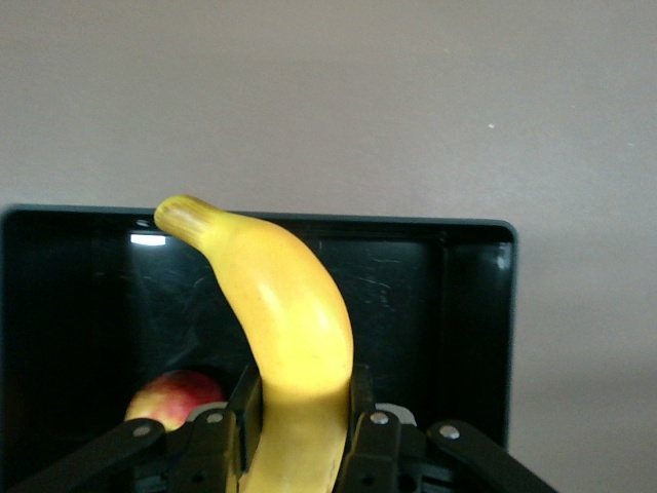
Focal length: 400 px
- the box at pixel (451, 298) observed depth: 0.35 m.
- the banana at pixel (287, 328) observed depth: 0.14 m.
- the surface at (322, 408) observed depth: 0.14 m.
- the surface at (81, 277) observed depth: 0.31 m.
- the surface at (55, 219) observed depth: 0.26 m.
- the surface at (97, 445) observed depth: 0.10 m.
